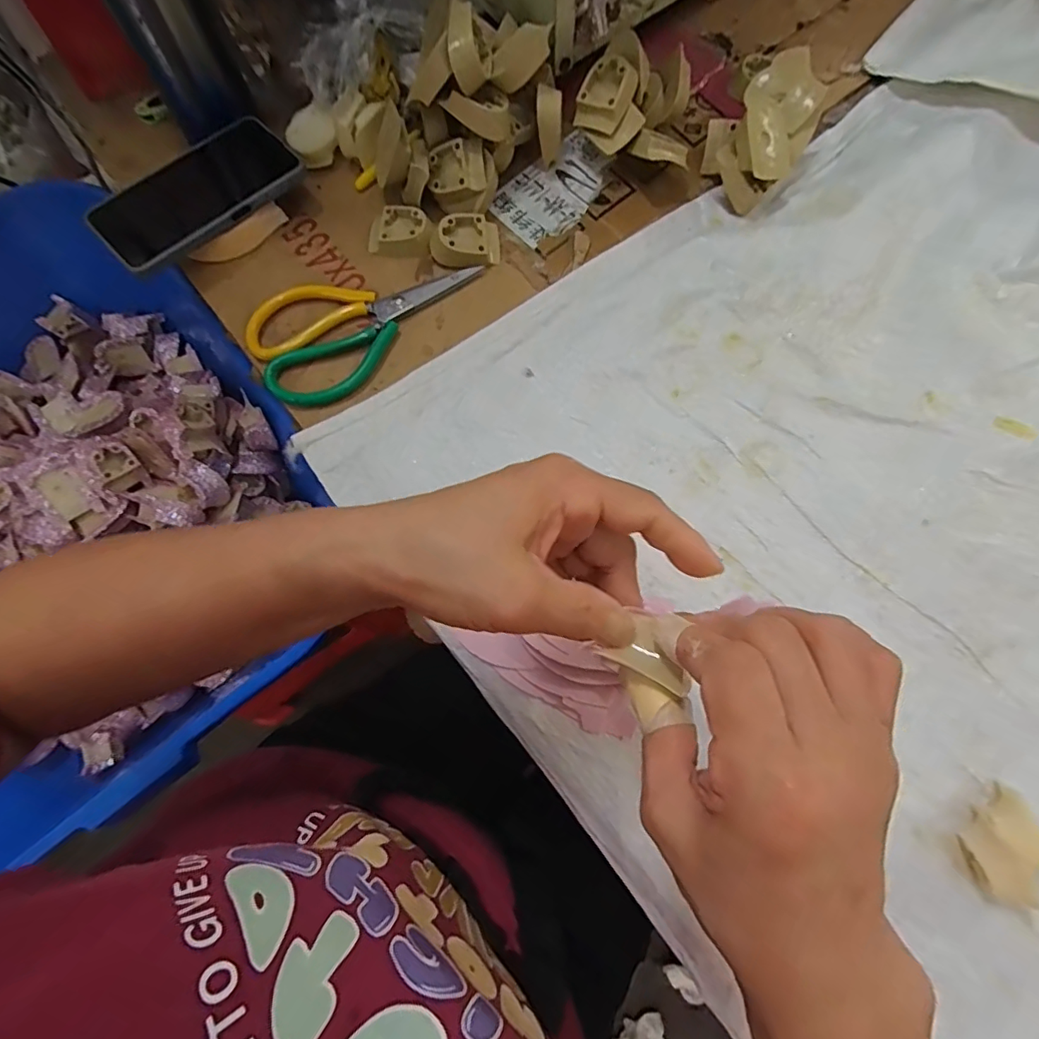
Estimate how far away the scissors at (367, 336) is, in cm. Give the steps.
Opposite edges: (258, 310), (471, 283)
Actual span parallel to the image plane ≈ 17.0 cm
Span in pixels = √((471 − 258)² + (310 − 283)²) = 215 px
Focal length ≈ 530 px
Depth = focal length × actual span ÷ span in pixels = 530 × 17.0 ÷ 215 = 41.9 cm
